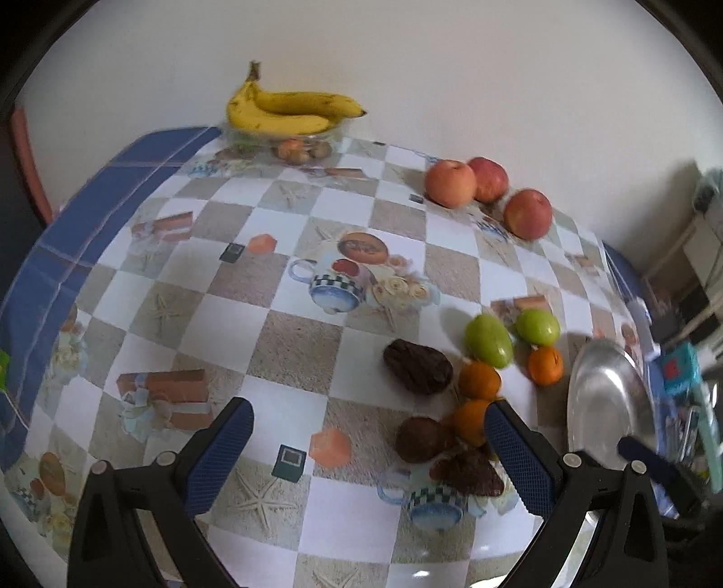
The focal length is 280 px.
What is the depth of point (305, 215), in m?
0.298
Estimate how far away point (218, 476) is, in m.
0.072
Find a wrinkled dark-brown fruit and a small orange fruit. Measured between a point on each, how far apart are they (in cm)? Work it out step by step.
Wrinkled dark-brown fruit: pixel (423, 368), depth ≈ 20.0 cm
Small orange fruit: pixel (468, 419), depth ≈ 18.7 cm
Difference in the image plane ≈ 5.1 cm
Depth difference = 20.0 - 18.7 = 1.3 cm
Straight-line distance = √(difference in the image plane² + depth difference²) = √(5.1² + 1.3²) = 5.3 cm
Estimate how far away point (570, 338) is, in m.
0.284
